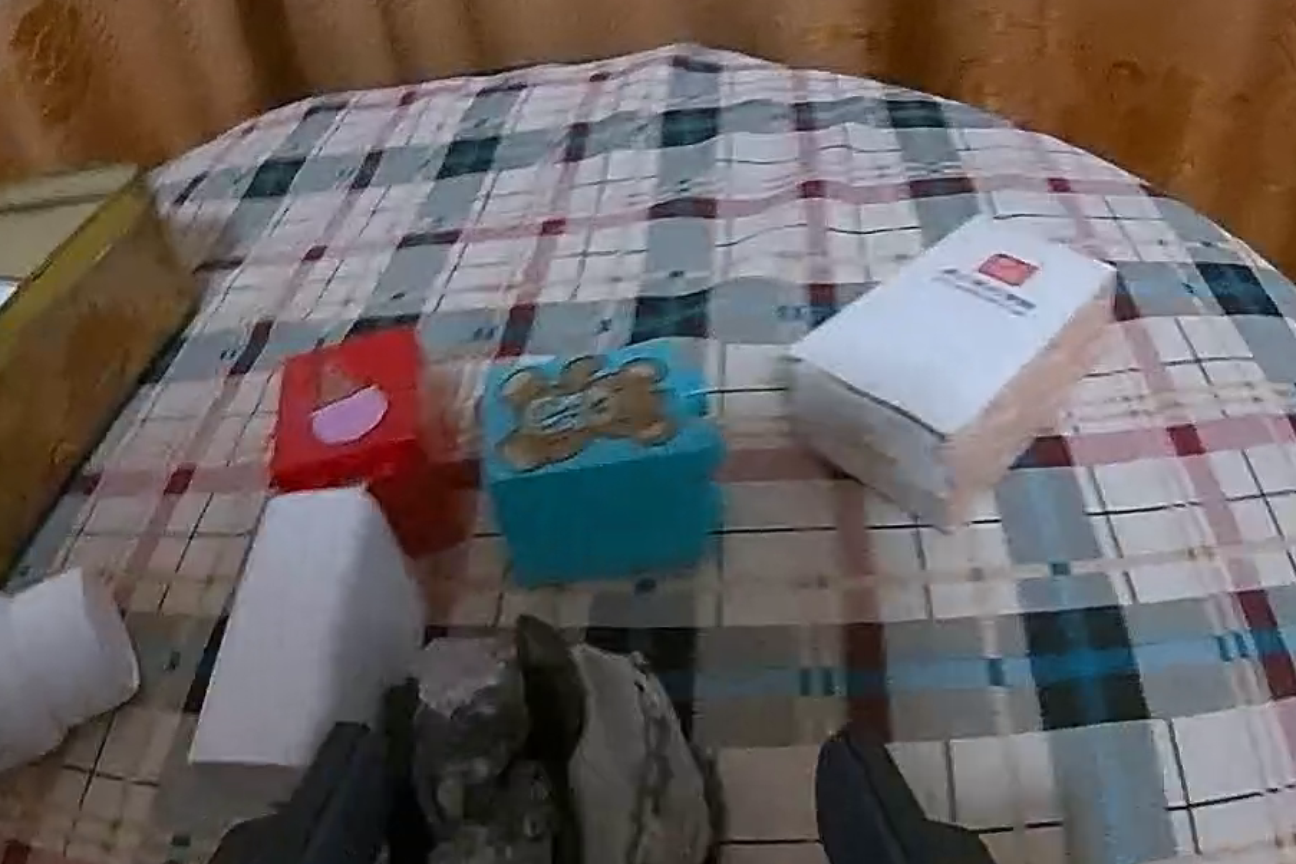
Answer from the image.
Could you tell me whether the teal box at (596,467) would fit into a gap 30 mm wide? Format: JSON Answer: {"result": false}
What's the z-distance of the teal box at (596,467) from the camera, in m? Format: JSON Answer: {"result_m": 0.151}
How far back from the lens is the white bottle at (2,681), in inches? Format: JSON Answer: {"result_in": 5.5}
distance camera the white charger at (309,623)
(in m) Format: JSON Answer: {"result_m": 0.127}
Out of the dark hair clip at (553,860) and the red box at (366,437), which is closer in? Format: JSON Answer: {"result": "dark hair clip"}
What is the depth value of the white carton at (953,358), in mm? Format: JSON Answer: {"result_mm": 163}
